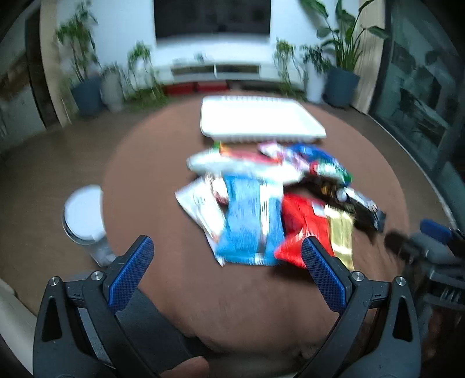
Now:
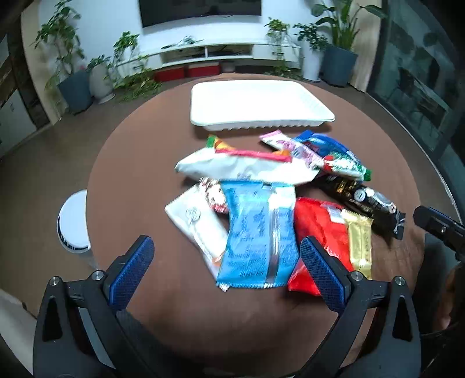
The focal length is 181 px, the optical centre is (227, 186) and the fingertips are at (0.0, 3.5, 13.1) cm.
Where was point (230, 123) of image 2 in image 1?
[233, 134]
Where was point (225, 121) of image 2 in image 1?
[229, 132]
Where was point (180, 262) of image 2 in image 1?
[185, 239]
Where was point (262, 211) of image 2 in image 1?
[255, 199]
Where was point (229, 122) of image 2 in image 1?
[233, 133]
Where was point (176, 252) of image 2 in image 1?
[182, 231]
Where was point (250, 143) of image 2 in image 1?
[249, 150]
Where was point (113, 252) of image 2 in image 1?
[124, 237]
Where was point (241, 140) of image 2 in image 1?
[242, 148]
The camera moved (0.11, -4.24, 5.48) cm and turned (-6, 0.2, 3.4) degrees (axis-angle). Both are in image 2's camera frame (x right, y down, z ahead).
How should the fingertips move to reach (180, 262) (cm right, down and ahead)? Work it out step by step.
Match in image 1: (185, 239)
Lens distortion: small
Corrected for the turn = (185, 239) rotated by (6, -0.2, -3.4) degrees = (188, 221)
Shift in y = 221 − 262 = -41 px
Pixels from centre = 221 − 186 = 35 px
Depth = (focal length × move down − pixels from centre × move ahead) / shift = (181 × (-4.24) − 35 × 5.48) / (-41) = (-767.44 − 191.8) / (-41) = -959.24 / (-41) = 23.4 cm
Right of the camera ≈ -6.6 cm
Down from the camera ≈ 10.7 cm
From the fingertips = (right, down, depth) − fingertips = (-6.6, 10.7, 23.4) − (0.0, 3.5, 13.1) = (-6.6, 7.2, 10.3) cm
Between the fingers? no
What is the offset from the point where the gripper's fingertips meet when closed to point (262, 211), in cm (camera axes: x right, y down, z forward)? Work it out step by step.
Match in image 1: (255, 199)
Lens distortion: small
Corrected for the turn = (255, 199) rotated by (6, -0.2, -3.4) degrees = (254, 178)
Shift in y = 178 − 211 = -33 px
Pixels from centre = 178 − 186 = -8 px
Depth = (focal length × move down − pixels from centre × move ahead) / shift = (181 × (-4.24) − (-8) × 5.48) / (-33) = (-767.44 − (-43.84)) / (-33) = -723.6 / (-33) = 21.9 cm
Right of the camera = (x − centre x) × depth / focal length = (262 − 227) × 21.9 / 181 = 4.2 cm
Down from the camera = (y − centre y) × depth / focal length = (211 − 186) × 21.9 / 181 = 3.0 cm
From the fingertips = (right, down, depth) − fingertips = (4.2, 3.0, 21.9) − (0.0, 3.5, 13.1) = (4.2, -0.5, 8.8) cm
Between the fingers? no
